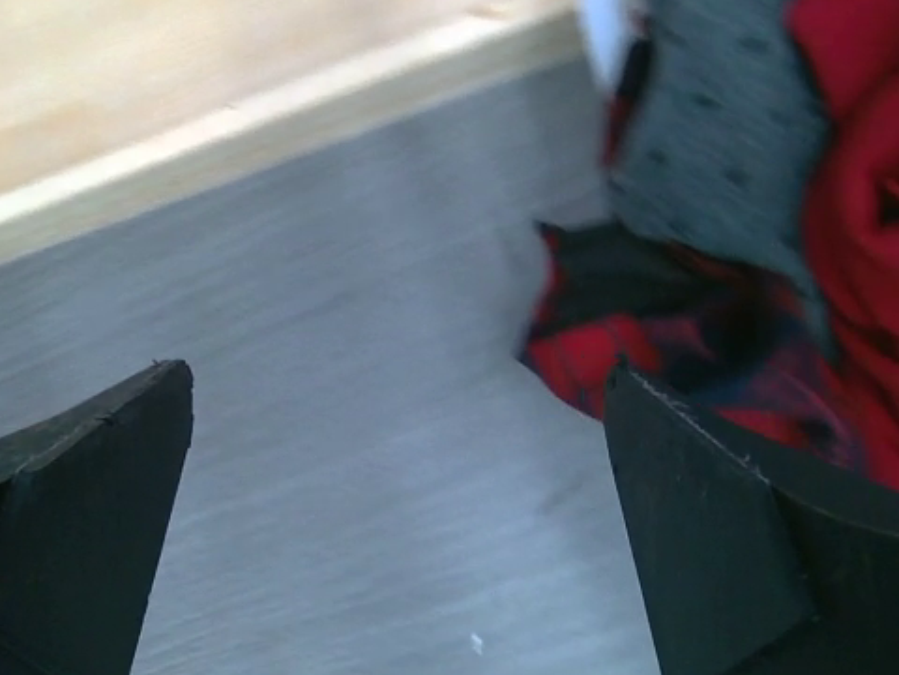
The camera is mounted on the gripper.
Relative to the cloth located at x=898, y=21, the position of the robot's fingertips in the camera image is lower.
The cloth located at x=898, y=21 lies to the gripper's right.
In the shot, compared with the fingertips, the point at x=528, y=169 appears higher.
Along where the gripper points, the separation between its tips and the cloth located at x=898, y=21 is 0.100 m.
